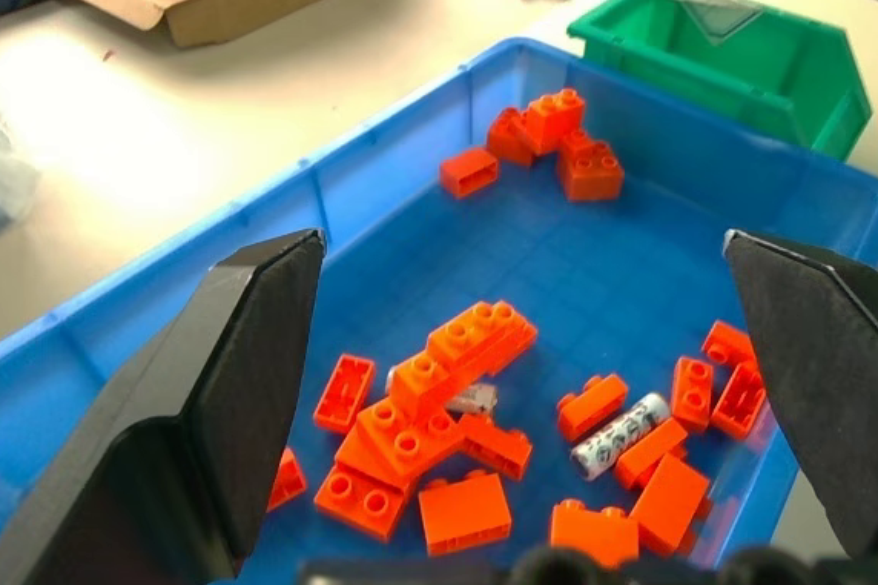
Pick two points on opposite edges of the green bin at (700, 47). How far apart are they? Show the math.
True size: about 17.7 cm
Edge pixels: (591, 11), (867, 103)
Apparent size = sqrt((867 - 591)^2 + (103 - 11)^2) = 291 px
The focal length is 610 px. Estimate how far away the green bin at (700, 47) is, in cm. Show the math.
Distance = focal length * true size / apparent size = 610 * 17.7 / 291 = 37.1 cm
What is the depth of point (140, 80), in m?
0.414
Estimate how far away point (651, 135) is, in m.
0.333
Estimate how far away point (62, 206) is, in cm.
32.2
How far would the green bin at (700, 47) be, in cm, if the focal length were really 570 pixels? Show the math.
Distance = focal length * true size / apparent size = 570 * 17.7 / 291 = 34.7 cm
